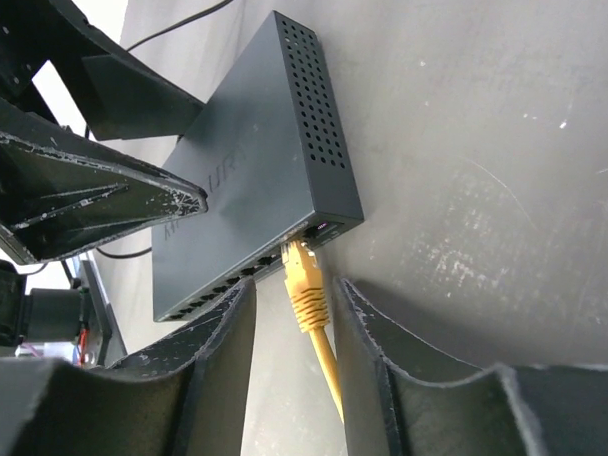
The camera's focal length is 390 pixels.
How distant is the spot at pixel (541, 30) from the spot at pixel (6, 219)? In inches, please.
7.9in
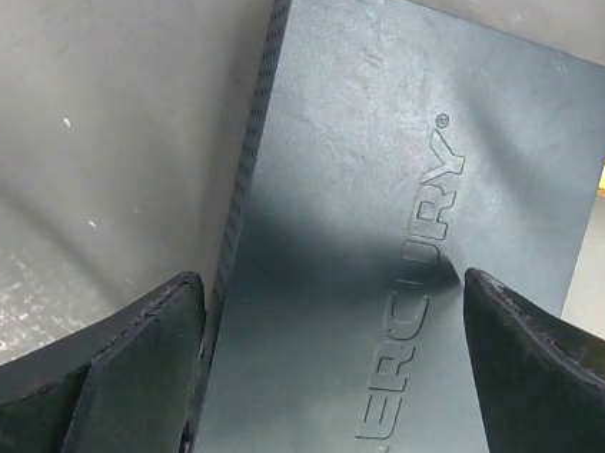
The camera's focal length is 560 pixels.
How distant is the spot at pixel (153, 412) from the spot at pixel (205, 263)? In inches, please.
2.3in
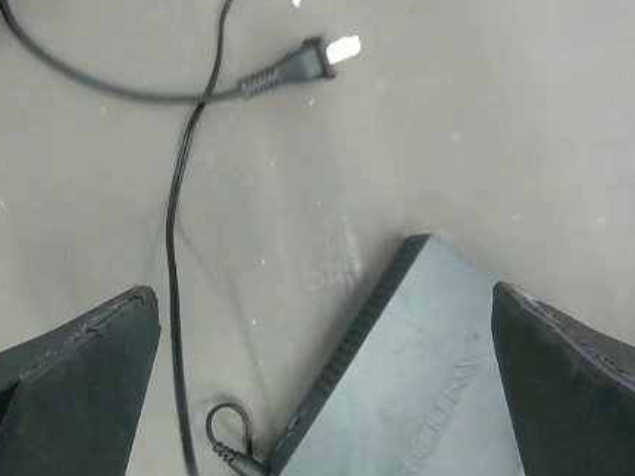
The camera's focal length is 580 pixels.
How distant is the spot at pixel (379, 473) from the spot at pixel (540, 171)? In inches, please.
7.0in
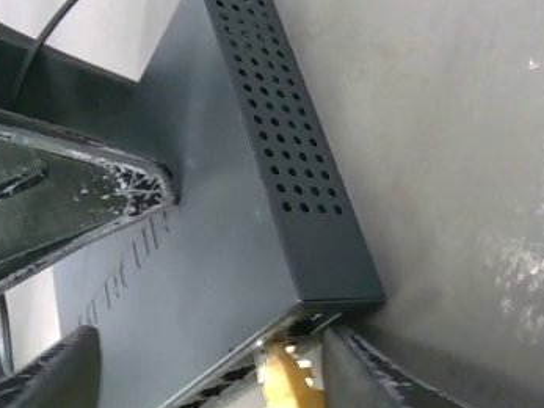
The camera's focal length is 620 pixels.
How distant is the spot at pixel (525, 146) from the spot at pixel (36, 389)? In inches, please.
3.7in
